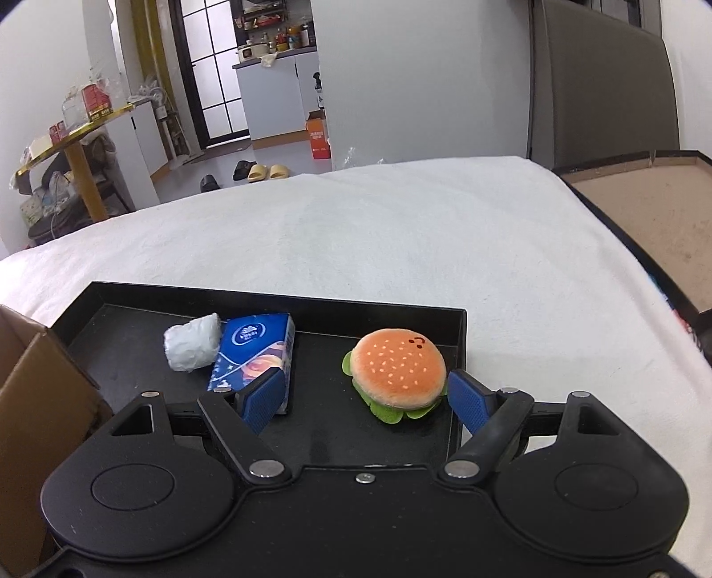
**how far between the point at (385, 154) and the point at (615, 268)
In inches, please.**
The distance is about 49.9 in.

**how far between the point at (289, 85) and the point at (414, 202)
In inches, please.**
The distance is about 90.2 in.

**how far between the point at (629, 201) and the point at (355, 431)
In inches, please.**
The distance is about 18.1 in.

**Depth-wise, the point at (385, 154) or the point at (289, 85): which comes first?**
I'd say the point at (385, 154).

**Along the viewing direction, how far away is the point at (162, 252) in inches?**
15.8 in, roughly.

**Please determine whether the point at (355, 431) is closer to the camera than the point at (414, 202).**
Yep

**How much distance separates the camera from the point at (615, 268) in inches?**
It's roughly 9.2 in from the lens.

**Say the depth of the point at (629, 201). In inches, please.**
13.5 in.

